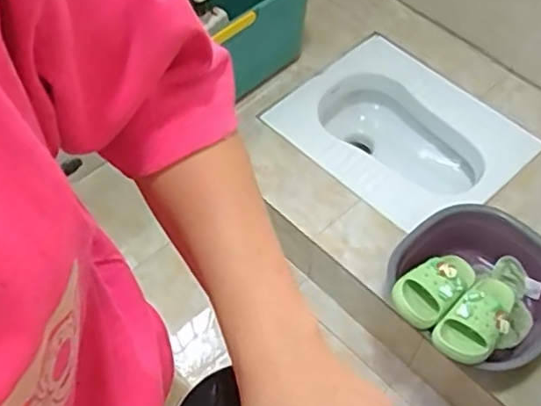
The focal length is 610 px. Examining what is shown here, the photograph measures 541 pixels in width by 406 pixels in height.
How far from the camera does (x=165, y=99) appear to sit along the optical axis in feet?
1.036

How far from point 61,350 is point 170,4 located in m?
0.159

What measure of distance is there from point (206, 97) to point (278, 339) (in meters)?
0.132

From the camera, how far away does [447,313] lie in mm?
1016

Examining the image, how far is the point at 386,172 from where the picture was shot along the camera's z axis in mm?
1392

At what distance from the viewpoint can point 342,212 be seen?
4.458ft

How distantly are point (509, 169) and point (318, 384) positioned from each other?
123.4 cm

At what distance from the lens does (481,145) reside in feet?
4.739

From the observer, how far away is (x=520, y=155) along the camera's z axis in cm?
140.5

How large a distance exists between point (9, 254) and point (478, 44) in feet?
5.030

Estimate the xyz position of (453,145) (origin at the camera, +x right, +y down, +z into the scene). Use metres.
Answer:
(0.437, -0.132, 1.479)

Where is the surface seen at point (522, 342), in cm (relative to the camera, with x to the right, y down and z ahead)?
(46.4, 25.7, 109.4)

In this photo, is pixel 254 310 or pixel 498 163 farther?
pixel 498 163

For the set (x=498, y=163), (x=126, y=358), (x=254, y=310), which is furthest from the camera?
(x=498, y=163)

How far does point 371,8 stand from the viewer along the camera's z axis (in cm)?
173.3

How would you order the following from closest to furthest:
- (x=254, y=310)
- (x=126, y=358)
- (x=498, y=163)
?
(x=254, y=310), (x=126, y=358), (x=498, y=163)

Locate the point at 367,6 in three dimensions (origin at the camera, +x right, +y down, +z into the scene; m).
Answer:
(0.266, -0.526, 1.741)

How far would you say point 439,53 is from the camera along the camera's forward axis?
165.7 cm

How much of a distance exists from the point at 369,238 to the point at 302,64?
20.39 inches

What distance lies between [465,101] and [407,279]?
23.49 inches

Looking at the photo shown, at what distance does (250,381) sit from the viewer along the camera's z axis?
300 millimetres

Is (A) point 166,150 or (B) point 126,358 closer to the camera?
(A) point 166,150
